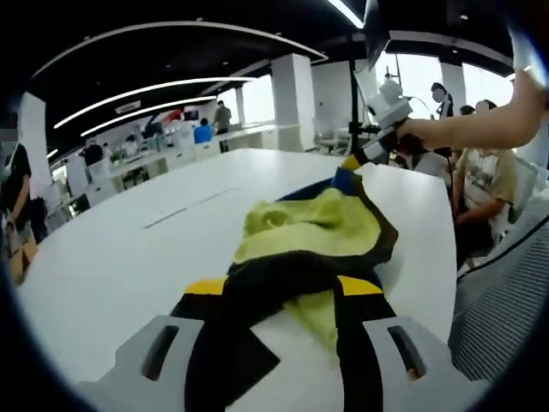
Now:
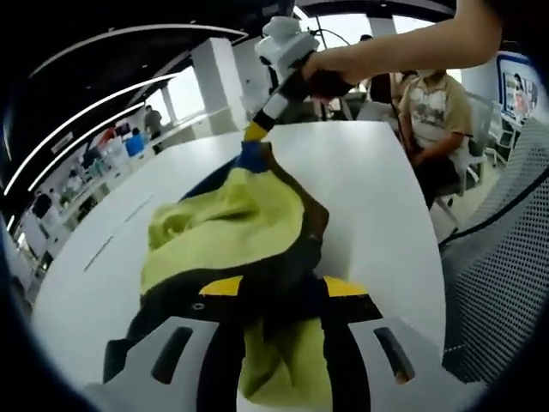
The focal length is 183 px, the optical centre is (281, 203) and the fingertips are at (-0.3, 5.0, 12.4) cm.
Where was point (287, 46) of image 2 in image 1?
[393, 108]
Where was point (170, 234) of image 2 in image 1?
[268, 224]
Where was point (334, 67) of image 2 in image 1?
[418, 134]
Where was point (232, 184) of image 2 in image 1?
[327, 200]
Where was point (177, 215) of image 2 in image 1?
[276, 212]
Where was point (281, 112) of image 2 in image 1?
[376, 156]
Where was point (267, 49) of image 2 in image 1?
[378, 104]
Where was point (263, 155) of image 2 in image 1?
[355, 183]
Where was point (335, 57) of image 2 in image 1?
[421, 128]
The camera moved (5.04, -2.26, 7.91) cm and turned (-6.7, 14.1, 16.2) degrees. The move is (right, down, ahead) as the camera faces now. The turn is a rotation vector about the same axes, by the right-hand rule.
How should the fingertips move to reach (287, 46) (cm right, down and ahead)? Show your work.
Match in image 1: (393, 108)
Lens distortion: too large to triangulate
Estimated depth ≈ 15.7 cm
Right of the camera ≈ 0.7 cm
Down from the camera ≈ -18.6 cm
Offset = (right, down, depth) − fingertips = (0.7, -18.6, 15.7) − (-0.3, 5.0, 12.4) = (1.0, -23.6, 3.3) cm
Would closing now pinch that exact spot? no
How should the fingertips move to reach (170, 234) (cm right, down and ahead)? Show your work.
Match in image 1: (268, 224)
Lens distortion: too large to triangulate
Estimated depth ≈ 20.2 cm
Right of the camera ≈ -14.5 cm
Down from the camera ≈ 4.0 cm
Offset = (right, down, depth) − fingertips = (-14.5, 4.0, 20.2) − (-0.3, 5.0, 12.4) = (-14.2, -1.0, 7.8) cm
Would closing now pinch that exact spot? no
